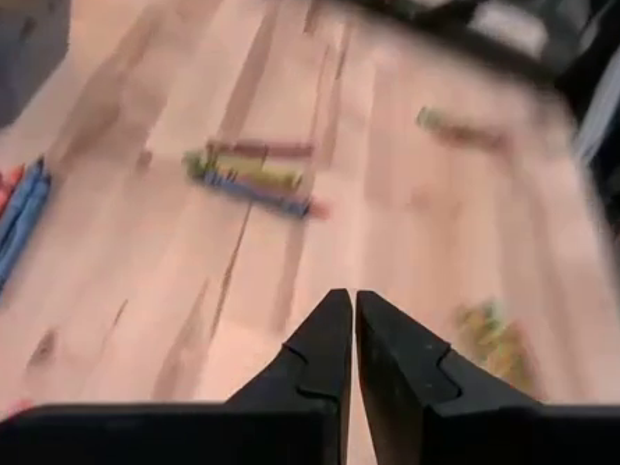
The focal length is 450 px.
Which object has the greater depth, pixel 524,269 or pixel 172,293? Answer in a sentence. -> Of pixel 524,269 and pixel 172,293, the one farther from the camera is pixel 524,269.
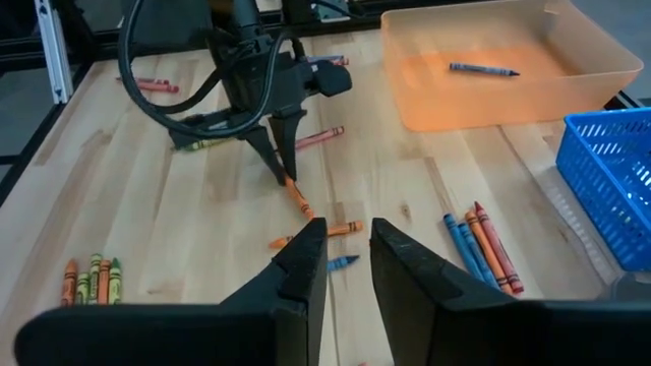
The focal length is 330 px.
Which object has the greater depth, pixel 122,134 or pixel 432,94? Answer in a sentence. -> Of pixel 122,134 and pixel 432,94, the one farther from the camera is pixel 122,134.
